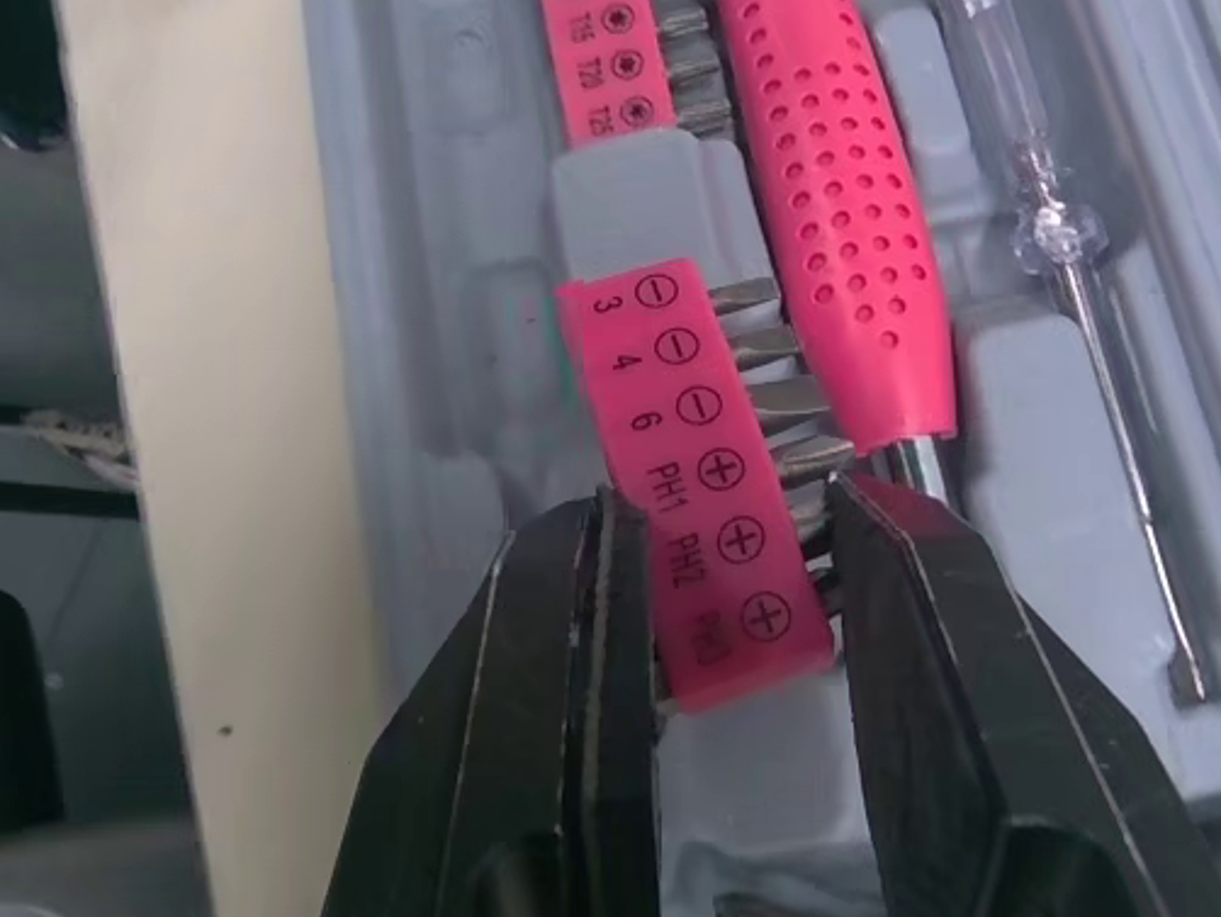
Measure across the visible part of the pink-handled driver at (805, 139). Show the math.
Physical size ≈ 2.0 cm
Endpoints: (750, 154), (894, 116)
Size in pixels = √((894 - 750)² + (154 - 116)²) = 149 px
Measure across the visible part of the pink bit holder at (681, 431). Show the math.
Physical size ≈ 4.9 cm
Endpoints: (633, 269), (758, 686)
Size in pixels = √((758 - 633)² + (686 - 269)²) = 435 px
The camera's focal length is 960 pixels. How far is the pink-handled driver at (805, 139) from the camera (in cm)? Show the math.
Distance = focal length · physical size / size in pixels = 960 · 2.0 / 149 = 12.9 cm
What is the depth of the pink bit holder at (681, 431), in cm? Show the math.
Distance = focal length · physical size / size in pixels = 960 · 4.9 / 435 = 10.8 cm
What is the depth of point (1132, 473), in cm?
12.0
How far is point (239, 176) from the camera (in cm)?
15.7
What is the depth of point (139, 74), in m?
0.163
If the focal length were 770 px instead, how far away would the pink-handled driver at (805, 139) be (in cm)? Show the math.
Distance = focal length · physical size / size in pixels = 770 · 2.0 / 149 = 10.3 cm
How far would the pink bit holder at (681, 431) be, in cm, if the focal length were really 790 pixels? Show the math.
Distance = focal length · physical size / size in pixels = 790 · 4.9 / 435 = 8.9 cm
